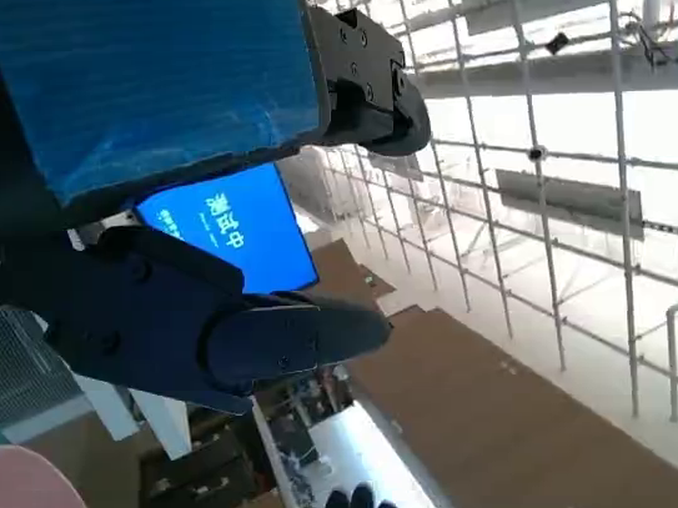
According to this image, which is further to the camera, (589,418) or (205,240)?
(589,418)

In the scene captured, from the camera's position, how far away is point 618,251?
296.8 centimetres

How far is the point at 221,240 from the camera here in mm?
1211

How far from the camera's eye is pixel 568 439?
249.2 centimetres

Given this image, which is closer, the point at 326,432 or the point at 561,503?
the point at 561,503

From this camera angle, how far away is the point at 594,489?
2.226m

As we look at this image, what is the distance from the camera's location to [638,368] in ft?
9.624

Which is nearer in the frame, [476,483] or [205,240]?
[205,240]

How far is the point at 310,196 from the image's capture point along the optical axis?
5.660 m

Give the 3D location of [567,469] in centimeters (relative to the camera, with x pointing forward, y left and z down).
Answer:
(234.1, -111.2, 105.1)

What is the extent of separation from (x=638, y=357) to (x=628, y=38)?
1.768m

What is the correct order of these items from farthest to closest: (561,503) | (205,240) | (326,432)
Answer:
(326,432) > (561,503) > (205,240)

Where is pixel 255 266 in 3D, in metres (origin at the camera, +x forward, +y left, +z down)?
(1.271, 0.217, 0.033)

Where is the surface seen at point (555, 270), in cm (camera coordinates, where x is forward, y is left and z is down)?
(345.4, -151.7, 11.5)

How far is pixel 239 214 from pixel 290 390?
2498 mm

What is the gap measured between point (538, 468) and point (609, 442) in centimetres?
40.2

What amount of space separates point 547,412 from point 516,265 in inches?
55.04

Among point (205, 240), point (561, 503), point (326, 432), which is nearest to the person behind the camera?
point (205, 240)

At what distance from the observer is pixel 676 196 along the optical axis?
2.542 m

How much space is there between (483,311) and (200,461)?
95.53 inches

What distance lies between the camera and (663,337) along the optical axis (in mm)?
2823

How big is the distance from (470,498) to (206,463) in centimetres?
145.4

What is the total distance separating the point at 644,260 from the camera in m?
2.850
